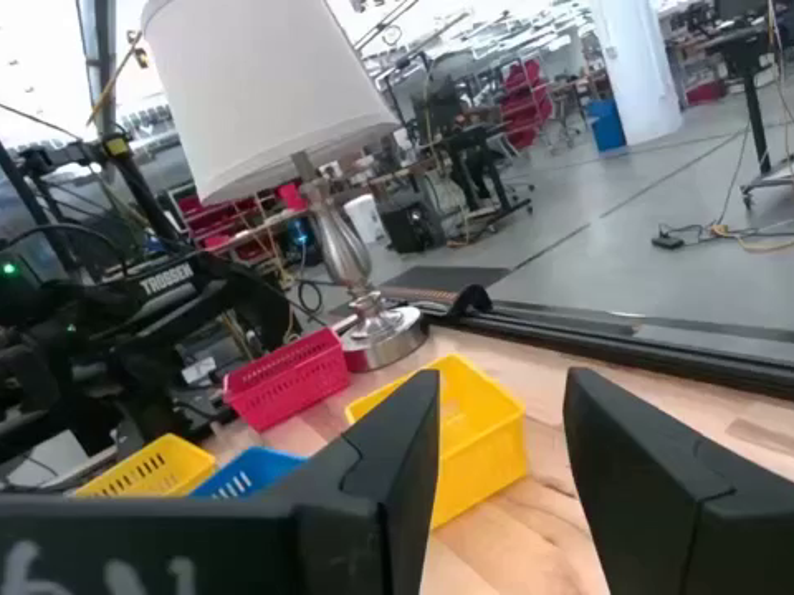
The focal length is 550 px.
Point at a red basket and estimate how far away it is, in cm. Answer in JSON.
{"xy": [298, 374], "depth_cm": 65.6}
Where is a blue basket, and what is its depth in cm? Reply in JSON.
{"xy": [260, 465], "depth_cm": 44.6}
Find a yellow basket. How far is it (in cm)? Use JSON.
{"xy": [482, 414], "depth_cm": 44.0}
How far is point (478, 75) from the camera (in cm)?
411.9
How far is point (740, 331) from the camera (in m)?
1.719
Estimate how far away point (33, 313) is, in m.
0.573
